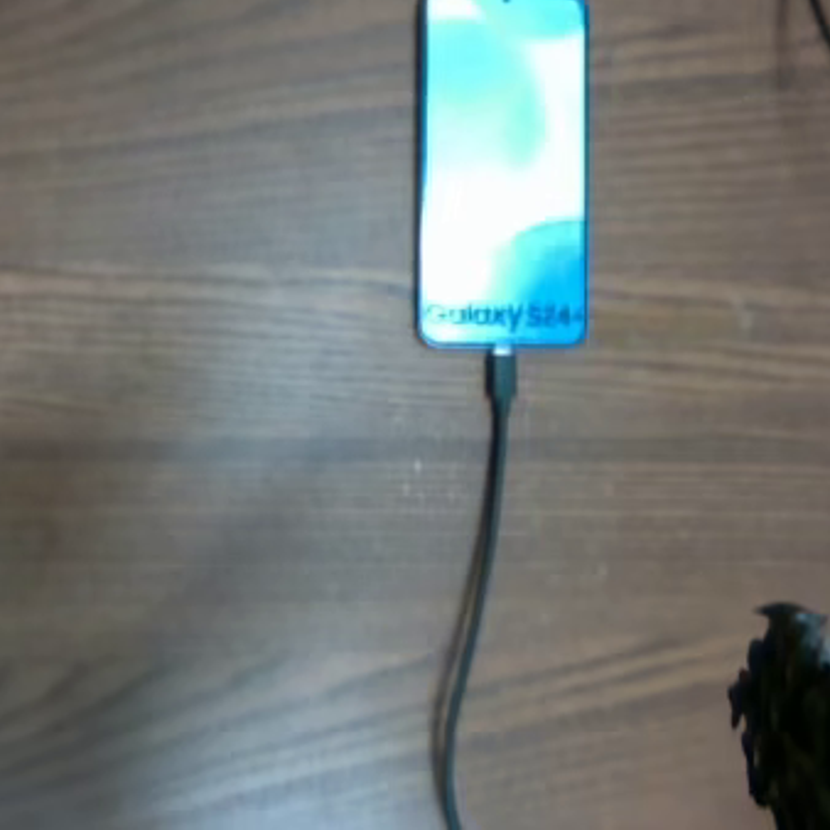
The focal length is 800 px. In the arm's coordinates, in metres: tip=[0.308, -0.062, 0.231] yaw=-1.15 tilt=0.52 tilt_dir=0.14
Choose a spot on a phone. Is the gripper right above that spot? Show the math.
Phone: at (502, 52)
Spot straight below the gripper: (215, 493)
Gap right in the picture ~ 0.119 m
Gap up in the picture ~ 0.191 m
Picture right, in the arm's axes = (cos(yaw), sin(yaw)) = (cos(-1.15), sin(-1.15)) = (0.408, -0.913)
Picture up, in the arm's axes = (-sin(yaw), cos(yaw)) = (0.913, 0.408)
Move = gap right * picture right + gap up * picture up = 0.119 * (0.408, -0.913) + 0.191 * (0.913, 0.408) = (0.223, -0.031) m
New position = tip + move = (0.308, -0.062) + (0.223, -0.031) = (0.531, -0.093) m
Length of the move = sqrt(0.223**2 + (-0.031)**2) = 0.225 m
Lined up (within 0.02 m)? 0.225 >= 0.02, so no
